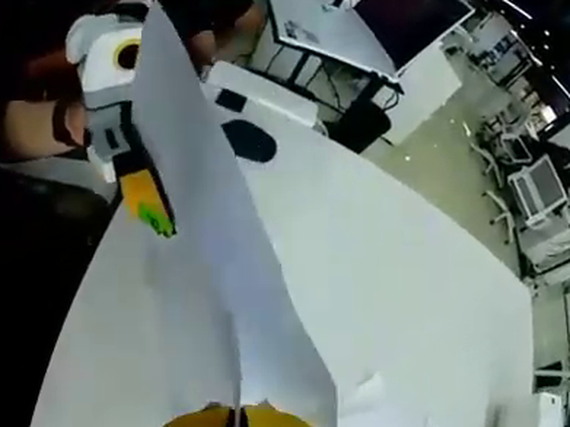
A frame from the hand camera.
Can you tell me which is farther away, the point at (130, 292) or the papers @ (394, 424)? The papers @ (394, 424), I'd say.
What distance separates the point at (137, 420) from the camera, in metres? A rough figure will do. 0.24 metres.
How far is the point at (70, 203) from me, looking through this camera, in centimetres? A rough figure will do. Its depth is about 40 centimetres.
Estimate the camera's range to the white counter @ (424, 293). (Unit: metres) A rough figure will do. The white counter @ (424, 293) sits about 0.52 metres away.
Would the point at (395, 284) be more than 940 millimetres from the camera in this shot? No.
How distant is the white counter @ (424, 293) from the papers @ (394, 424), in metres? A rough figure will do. It comes to 0.24 metres.
